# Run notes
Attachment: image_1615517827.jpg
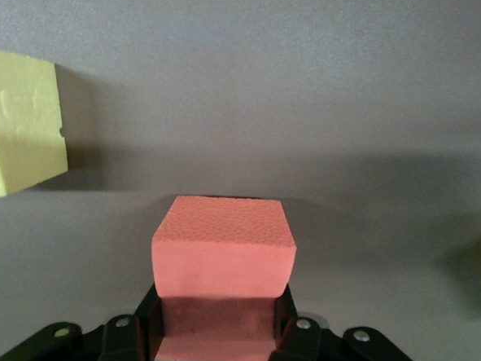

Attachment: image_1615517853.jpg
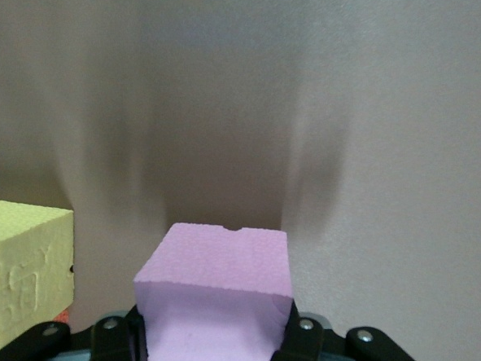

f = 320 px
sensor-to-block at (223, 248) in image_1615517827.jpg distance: 12.7 centimeters.
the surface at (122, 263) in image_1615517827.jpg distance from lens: 20.9 centimeters.
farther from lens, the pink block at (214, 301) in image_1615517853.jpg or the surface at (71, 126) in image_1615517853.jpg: The surface at (71, 126) in image_1615517853.jpg.
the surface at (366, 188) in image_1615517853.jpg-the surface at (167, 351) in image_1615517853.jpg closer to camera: The surface at (167, 351) in image_1615517853.jpg.
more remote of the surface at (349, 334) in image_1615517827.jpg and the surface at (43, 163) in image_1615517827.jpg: The surface at (43, 163) in image_1615517827.jpg.
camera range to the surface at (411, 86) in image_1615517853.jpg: 16.2 centimeters.
